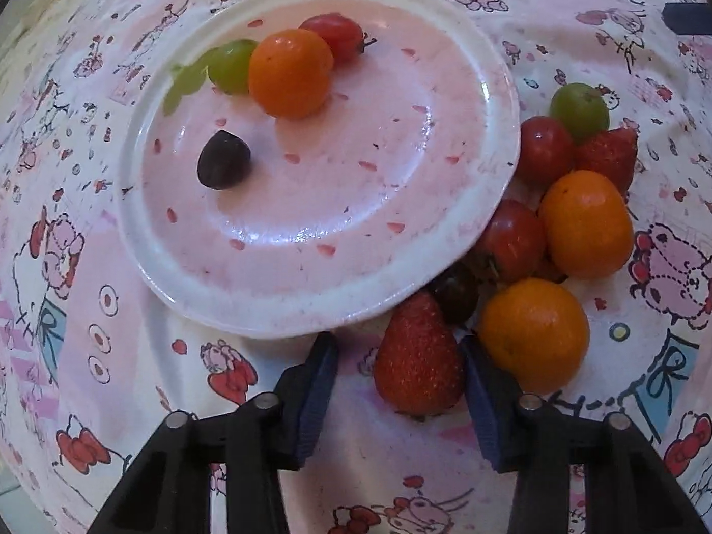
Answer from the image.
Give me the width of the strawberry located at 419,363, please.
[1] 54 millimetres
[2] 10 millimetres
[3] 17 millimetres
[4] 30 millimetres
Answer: [4] 30 millimetres
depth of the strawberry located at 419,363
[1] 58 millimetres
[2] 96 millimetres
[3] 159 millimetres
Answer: [2] 96 millimetres
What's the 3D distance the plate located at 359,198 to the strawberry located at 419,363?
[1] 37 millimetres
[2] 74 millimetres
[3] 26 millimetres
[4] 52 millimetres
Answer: [2] 74 millimetres
